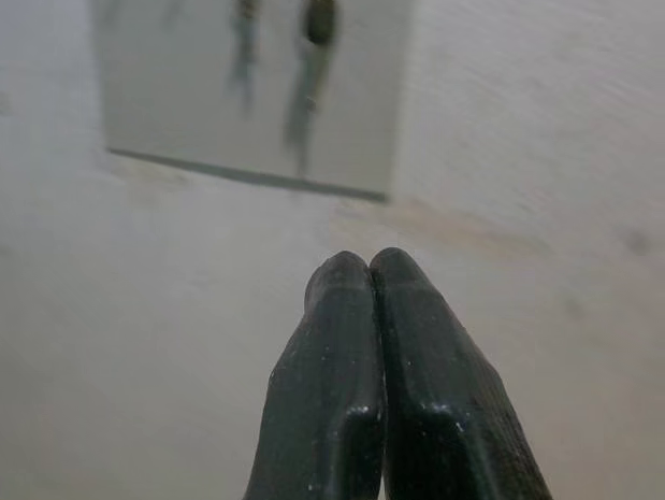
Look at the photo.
Prompt: In this picture, how far from the camera is the point at <634, 106> (m)?
Response: 0.302 m

Prompt: In this picture, how far from the camera is the point at <596, 356> (m)?
Response: 0.366 m

Prompt: In this picture, how far from the camera is the point at <588, 154> (m)?
Response: 0.320 m

